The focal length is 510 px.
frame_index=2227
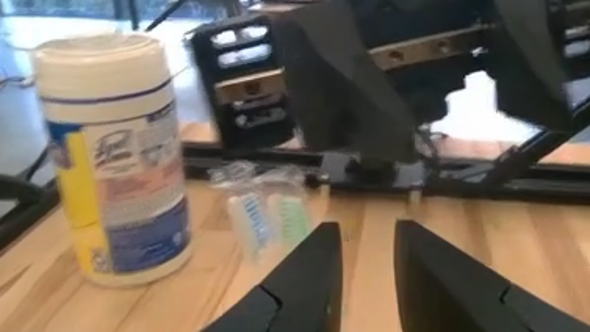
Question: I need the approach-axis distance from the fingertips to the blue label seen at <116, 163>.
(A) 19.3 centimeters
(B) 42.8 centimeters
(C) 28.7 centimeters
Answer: C

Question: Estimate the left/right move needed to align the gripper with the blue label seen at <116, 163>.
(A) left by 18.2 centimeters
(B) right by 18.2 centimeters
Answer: A

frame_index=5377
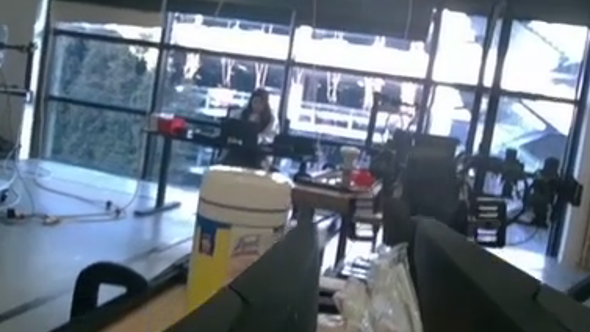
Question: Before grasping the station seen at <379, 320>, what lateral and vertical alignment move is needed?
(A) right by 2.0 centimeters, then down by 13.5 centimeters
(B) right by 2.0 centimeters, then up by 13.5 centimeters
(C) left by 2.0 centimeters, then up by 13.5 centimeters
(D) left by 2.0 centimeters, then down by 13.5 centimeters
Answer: A

